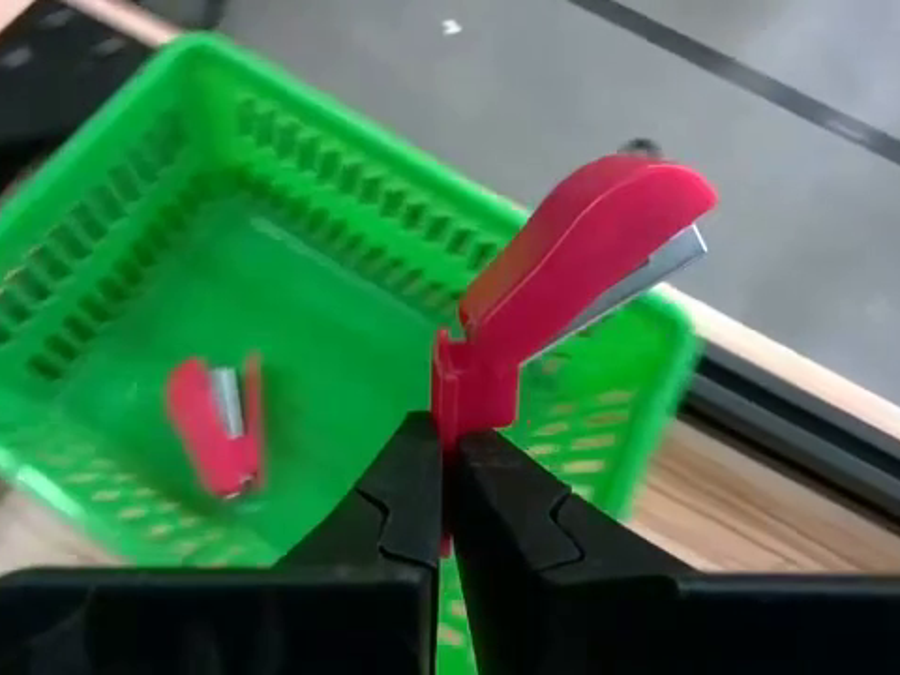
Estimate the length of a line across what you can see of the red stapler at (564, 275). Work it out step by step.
Real size ≈ 4.7 cm
Edge pixels: (431, 394), (687, 168)
Apparent size = sqrt((687 - 431)^2 + (394 - 168)^2) = 341 px
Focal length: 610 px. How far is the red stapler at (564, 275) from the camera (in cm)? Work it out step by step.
Distance = focal length * real size / apparent size = 610 * 4.7 / 341 = 8.4 cm
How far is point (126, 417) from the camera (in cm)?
17.4
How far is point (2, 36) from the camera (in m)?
0.186
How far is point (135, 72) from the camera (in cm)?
18.6
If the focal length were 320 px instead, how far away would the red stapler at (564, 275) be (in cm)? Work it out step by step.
Distance = focal length * real size / apparent size = 320 * 4.7 / 341 = 4.4 cm
